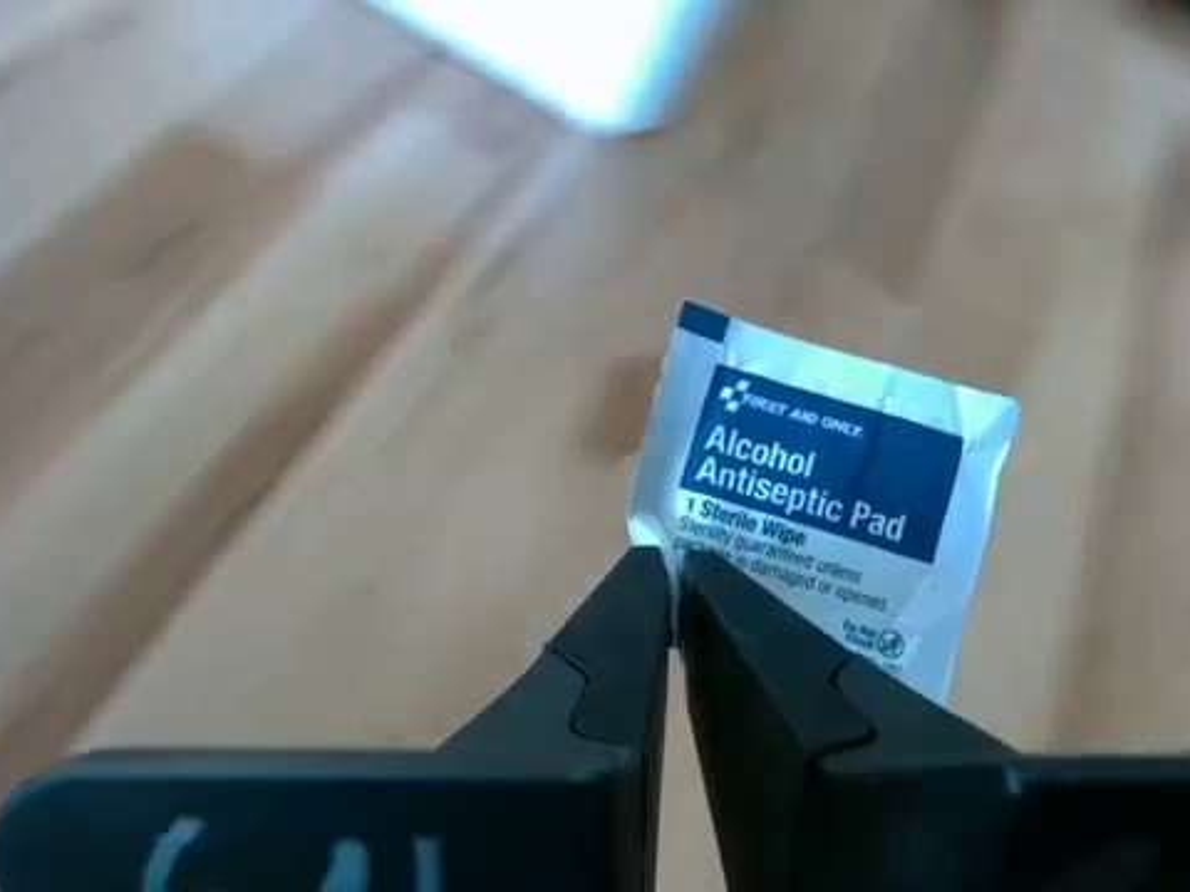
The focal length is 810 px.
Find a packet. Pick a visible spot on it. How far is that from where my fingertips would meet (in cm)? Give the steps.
Where the fingertips would meet: at (685, 594), depth ≈ 11.0 cm
Packet: at (821, 459), depth ≈ 11.3 cm
Ahead = object depth - fingertip depth = 11.3 - 11.0 = 0.3 cm
Right of the fingertips ≈ 2.0 cm
Down from the fingertips ≈ -1.8 cm
Total distance = √(ahead² + right² + down²) = √(0.3² + 2.0² + (-1.8)²) = 2.7 cm
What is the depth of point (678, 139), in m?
0.280
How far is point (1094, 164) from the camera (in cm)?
35.0
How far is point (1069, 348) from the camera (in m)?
0.303
